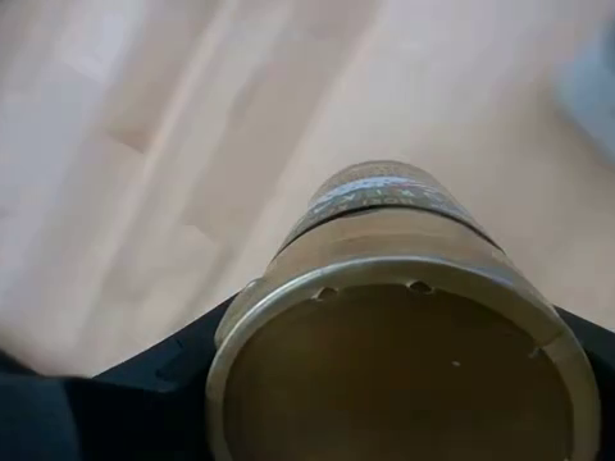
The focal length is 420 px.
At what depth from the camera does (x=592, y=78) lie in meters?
0.205

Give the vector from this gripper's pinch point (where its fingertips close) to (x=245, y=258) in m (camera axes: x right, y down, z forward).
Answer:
(-0.061, 0.000, 0.192)

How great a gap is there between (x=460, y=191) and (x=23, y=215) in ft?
1.052

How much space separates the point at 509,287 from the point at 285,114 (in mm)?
246

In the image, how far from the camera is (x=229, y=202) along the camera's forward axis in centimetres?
29.8

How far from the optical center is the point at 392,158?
27.7 centimetres

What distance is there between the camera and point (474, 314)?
62 millimetres

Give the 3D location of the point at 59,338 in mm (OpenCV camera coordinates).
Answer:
(-193, 85, 332)

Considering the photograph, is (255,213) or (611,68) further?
(255,213)

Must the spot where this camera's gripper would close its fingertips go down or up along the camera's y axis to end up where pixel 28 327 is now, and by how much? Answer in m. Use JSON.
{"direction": "down", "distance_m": 0.056}

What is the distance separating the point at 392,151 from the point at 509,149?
0.249 ft

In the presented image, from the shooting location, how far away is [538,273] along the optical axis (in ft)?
0.884

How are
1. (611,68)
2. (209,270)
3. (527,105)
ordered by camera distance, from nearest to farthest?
(611,68) < (527,105) < (209,270)

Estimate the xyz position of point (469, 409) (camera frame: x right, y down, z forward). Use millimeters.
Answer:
(27, 30, 66)

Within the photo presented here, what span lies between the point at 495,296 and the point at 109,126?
31.0cm

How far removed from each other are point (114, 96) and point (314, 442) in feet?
0.980

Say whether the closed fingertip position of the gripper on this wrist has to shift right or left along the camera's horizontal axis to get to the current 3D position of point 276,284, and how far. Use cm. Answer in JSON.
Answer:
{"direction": "left", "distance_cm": 2.2}

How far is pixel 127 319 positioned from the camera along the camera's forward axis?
0.321 m

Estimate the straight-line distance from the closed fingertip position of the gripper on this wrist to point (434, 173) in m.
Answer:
0.188

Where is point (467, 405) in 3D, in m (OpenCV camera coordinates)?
(0.026, 0.029, 0.066)

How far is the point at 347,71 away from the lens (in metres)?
0.275

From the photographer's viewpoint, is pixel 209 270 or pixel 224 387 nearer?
pixel 224 387

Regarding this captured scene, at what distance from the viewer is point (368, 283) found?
0.062m

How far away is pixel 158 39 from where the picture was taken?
293 millimetres

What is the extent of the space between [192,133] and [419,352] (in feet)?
0.872

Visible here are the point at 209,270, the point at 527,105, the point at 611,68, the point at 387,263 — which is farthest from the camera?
the point at 209,270

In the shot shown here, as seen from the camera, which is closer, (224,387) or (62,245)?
(224,387)
